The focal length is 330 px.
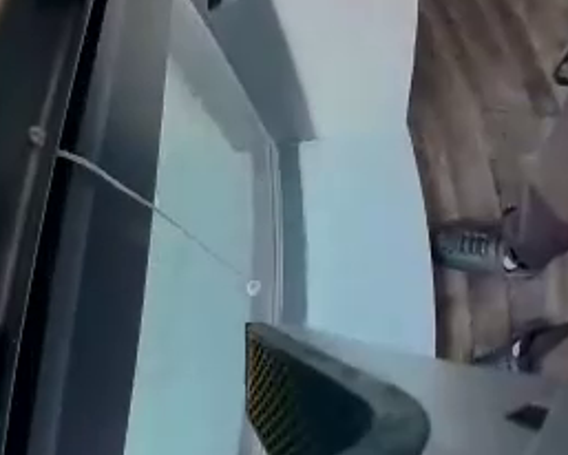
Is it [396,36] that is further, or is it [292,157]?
[292,157]

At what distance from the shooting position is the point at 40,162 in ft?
0.254

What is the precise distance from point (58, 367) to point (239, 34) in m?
0.594

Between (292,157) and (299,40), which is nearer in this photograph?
(299,40)

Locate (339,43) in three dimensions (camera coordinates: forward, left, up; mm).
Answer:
(599, -122, 326)

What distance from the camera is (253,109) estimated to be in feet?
2.522

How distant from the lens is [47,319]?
78mm

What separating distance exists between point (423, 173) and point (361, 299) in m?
0.353

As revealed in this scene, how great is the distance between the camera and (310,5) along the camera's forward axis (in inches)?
19.79

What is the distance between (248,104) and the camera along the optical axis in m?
0.746

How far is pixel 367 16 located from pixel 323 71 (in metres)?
0.154

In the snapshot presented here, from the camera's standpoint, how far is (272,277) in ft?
2.939

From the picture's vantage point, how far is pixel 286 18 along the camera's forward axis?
0.523 m

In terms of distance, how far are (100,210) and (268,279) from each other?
31.41 inches

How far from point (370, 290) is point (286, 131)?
44.1cm

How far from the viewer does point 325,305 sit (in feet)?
2.899

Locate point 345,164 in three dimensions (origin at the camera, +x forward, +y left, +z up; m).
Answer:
(0.965, -0.171, 0.166)

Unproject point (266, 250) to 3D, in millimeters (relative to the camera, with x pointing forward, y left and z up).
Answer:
(878, 42, -58)

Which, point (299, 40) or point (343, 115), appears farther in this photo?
point (343, 115)

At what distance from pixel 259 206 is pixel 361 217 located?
0.264 m

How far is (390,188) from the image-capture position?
0.931 metres
